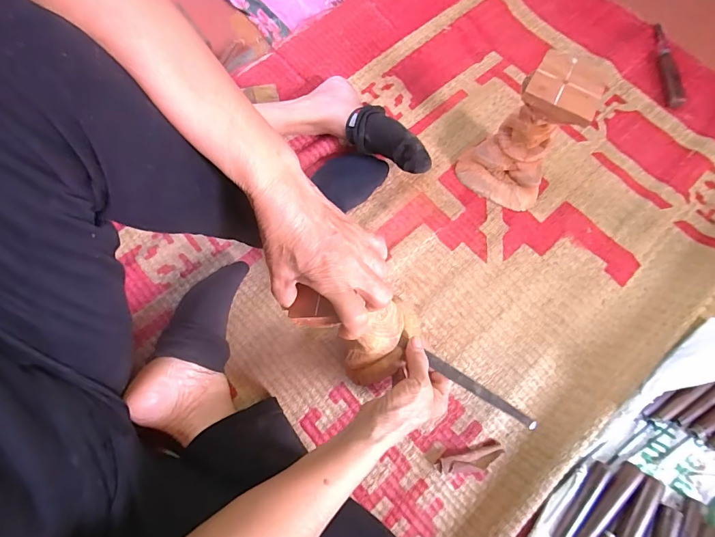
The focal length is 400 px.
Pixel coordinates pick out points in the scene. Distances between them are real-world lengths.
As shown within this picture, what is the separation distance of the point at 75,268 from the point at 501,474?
1.581 feet

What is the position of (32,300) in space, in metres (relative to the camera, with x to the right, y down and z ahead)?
(-0.219, 0.022, 0.273)

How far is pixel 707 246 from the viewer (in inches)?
22.00

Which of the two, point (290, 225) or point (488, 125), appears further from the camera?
point (488, 125)

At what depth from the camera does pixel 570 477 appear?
466mm

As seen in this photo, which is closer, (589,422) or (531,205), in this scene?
(589,422)

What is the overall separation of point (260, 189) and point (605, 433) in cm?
46.9

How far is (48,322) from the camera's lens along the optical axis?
0.29 metres

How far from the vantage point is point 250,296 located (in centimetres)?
54.2

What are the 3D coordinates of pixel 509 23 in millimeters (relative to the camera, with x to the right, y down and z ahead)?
(256, -413, 682)

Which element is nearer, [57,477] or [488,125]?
[57,477]

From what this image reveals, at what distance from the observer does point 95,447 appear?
32.5cm

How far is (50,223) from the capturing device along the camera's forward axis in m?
0.23

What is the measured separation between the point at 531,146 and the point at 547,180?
0.286 ft

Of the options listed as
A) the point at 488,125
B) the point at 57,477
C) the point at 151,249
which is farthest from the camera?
the point at 488,125

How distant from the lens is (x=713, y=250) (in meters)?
0.55

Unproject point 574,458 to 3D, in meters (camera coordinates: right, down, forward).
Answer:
(0.246, 0.215, 0.460)

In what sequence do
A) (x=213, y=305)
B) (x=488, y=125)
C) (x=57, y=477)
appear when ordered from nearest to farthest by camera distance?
(x=57, y=477), (x=213, y=305), (x=488, y=125)

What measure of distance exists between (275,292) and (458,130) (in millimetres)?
423

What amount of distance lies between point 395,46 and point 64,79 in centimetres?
57.6

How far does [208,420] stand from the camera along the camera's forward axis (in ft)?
1.45

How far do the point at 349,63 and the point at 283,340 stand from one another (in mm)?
455

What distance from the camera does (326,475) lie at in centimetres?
35.7
